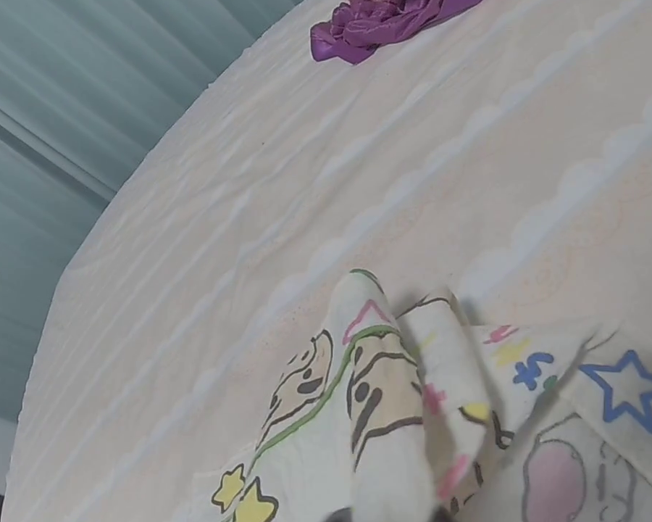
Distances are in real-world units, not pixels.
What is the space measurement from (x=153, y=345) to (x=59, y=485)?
23.4 cm

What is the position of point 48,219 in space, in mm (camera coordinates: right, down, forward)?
(-1203, -211, 1455)

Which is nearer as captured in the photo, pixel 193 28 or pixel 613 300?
pixel 613 300

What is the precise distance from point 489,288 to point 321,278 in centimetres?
9.6

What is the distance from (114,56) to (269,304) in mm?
1485

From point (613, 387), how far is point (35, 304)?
2.160 m

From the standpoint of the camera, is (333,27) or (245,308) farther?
(333,27)

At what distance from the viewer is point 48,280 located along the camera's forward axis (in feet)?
5.174

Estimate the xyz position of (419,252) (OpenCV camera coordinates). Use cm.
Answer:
(4.3, -0.4, 17.0)

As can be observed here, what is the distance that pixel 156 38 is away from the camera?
125.4 cm

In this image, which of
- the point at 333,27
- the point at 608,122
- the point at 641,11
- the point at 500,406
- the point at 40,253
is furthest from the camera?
the point at 40,253

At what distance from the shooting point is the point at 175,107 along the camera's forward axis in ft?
4.594

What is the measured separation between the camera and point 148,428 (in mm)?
251

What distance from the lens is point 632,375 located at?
0.078 m

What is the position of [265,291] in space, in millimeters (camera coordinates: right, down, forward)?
(-38, 19, 235)

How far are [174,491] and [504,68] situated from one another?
331mm

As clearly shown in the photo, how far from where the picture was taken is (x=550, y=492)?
0.081m

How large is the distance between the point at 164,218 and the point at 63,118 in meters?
1.189

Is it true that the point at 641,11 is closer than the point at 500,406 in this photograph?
No

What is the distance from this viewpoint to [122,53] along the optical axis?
123.8cm

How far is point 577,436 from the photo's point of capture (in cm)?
8.2

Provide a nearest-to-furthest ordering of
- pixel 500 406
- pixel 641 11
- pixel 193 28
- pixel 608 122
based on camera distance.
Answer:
pixel 500 406
pixel 608 122
pixel 641 11
pixel 193 28

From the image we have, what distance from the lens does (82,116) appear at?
1.290m
